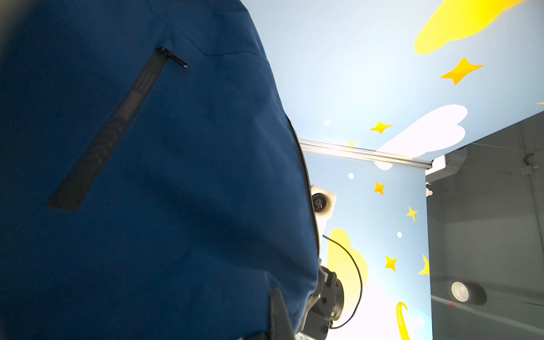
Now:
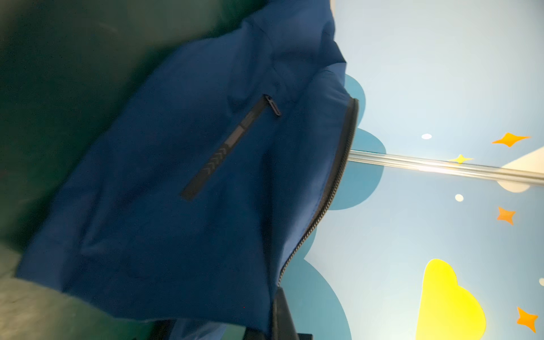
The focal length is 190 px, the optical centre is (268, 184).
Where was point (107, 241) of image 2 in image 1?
out of view
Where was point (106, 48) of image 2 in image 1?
out of view
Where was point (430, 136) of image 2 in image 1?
[331, 122]
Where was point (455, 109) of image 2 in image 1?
[345, 98]
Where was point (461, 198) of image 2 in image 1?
[352, 176]
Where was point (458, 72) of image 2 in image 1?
[346, 63]
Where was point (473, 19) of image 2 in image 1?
[353, 13]
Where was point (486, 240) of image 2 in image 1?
[368, 208]
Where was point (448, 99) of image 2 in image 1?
[340, 89]
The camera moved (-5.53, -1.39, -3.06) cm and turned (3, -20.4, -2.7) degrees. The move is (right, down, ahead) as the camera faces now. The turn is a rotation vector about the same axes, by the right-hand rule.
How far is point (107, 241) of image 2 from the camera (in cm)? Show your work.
Match in image 1: out of view, so can't triangulate
Depth by eye ≈ 13.6 cm
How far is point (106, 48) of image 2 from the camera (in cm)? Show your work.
Match in image 1: out of view, so can't triangulate
Depth by eye ≈ 13.5 cm
